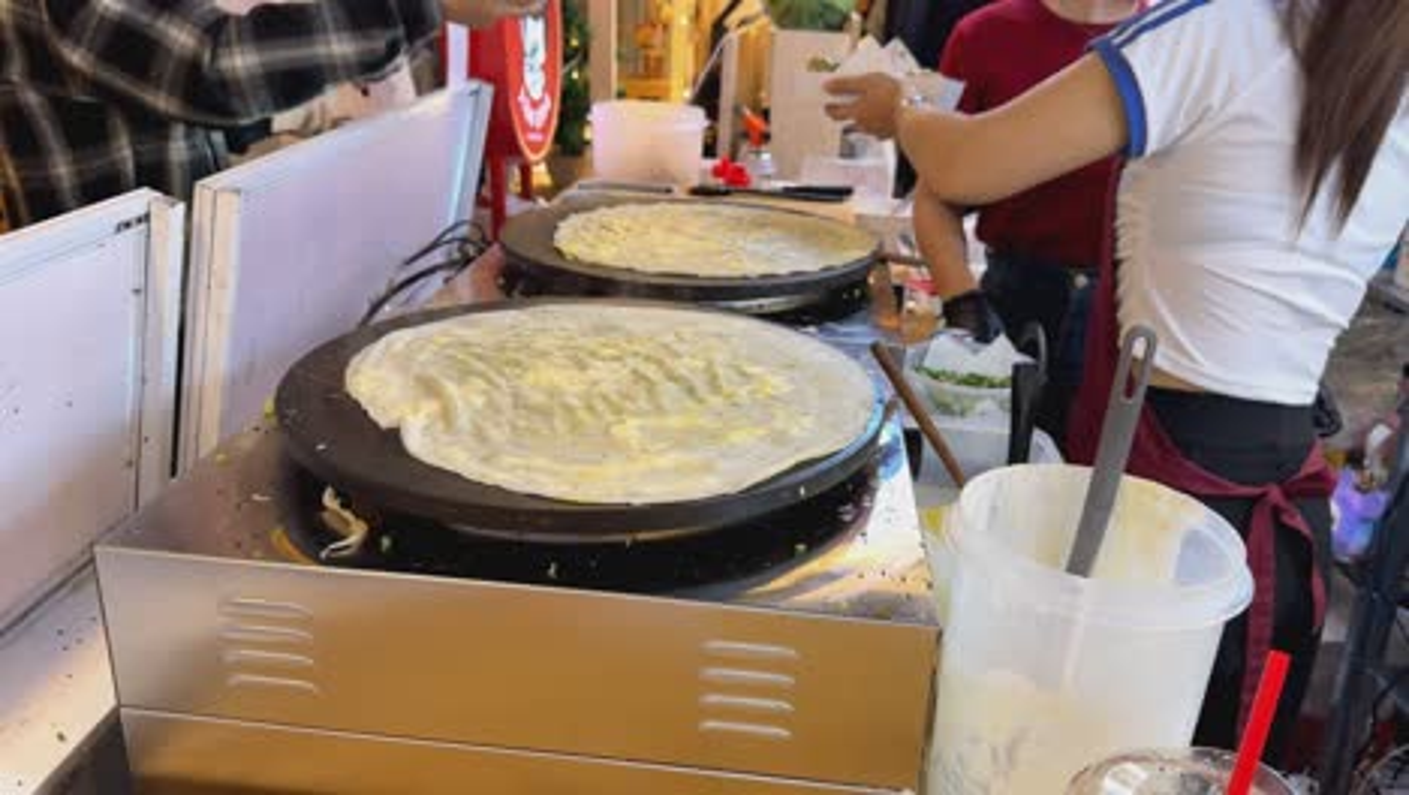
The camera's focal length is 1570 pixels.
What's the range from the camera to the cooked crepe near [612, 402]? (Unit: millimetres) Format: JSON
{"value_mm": 1106}
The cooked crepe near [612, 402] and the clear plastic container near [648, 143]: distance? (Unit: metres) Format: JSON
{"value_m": 1.077}
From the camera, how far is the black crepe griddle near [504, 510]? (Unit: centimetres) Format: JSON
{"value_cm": 93.0}
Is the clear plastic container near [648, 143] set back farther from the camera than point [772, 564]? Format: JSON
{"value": true}
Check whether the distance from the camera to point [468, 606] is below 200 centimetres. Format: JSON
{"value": true}
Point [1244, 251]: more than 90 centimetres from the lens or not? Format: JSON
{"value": true}
